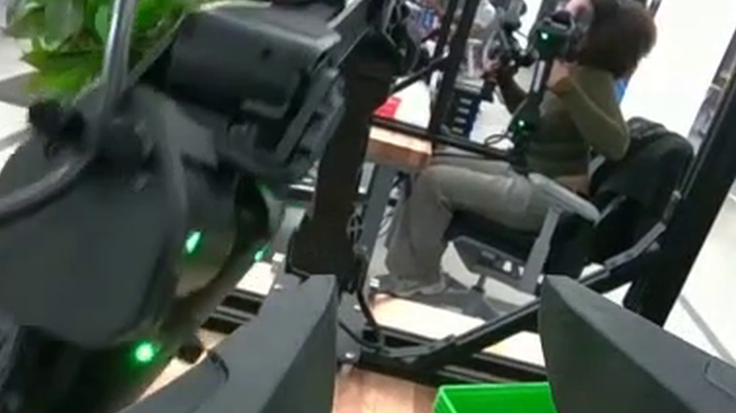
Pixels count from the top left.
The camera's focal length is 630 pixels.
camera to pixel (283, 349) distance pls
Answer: 76 mm
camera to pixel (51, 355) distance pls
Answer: 207 mm
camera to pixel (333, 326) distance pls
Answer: 96 mm
